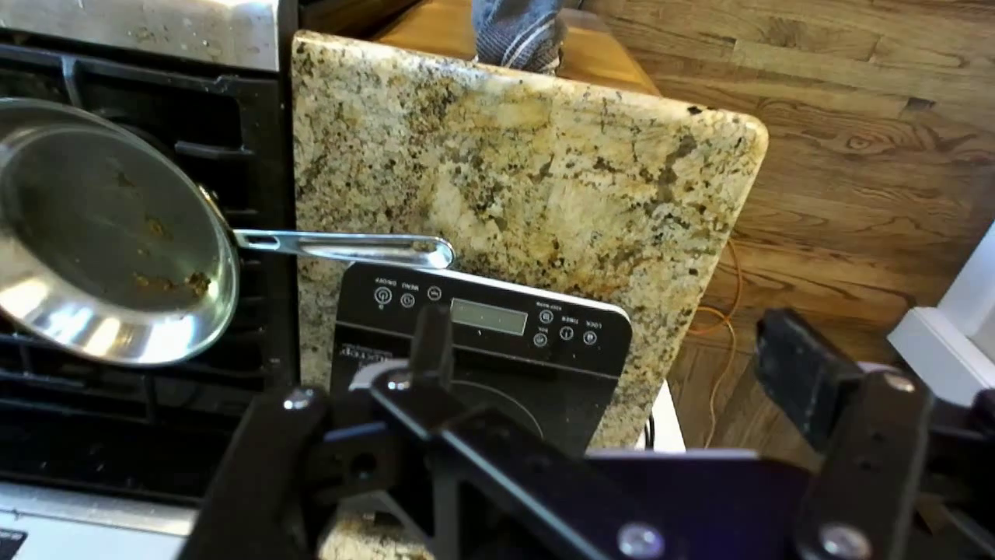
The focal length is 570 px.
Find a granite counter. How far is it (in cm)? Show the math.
Position in the image: (528, 156)
Edge pixels: (296, 208), (706, 287)
Size in pixels = sqrt((706 - 296)^2 + (287 - 208)^2) = 418 px
Actual size: about 42.3 cm
Distance from the camera = focal length * actual size / size in pixels = 570 * 42.3 / 418 = 57.7 cm
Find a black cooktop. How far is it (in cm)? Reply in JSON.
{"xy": [483, 335], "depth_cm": 57.4}
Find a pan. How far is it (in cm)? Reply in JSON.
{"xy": [116, 234], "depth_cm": 55.0}
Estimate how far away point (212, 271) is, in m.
0.548
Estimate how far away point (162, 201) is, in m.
0.524
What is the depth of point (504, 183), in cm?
53.9
